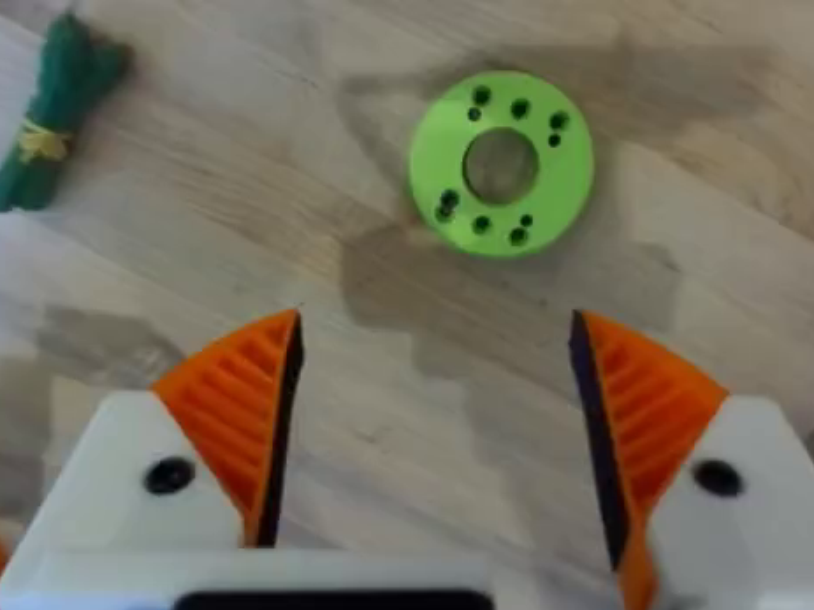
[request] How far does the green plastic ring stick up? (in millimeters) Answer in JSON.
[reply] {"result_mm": 21}
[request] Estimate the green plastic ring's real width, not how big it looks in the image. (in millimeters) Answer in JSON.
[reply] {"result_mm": 88}
